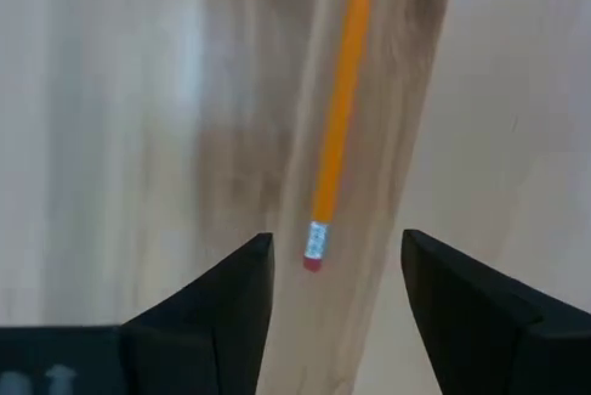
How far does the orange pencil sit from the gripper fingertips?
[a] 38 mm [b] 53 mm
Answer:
a
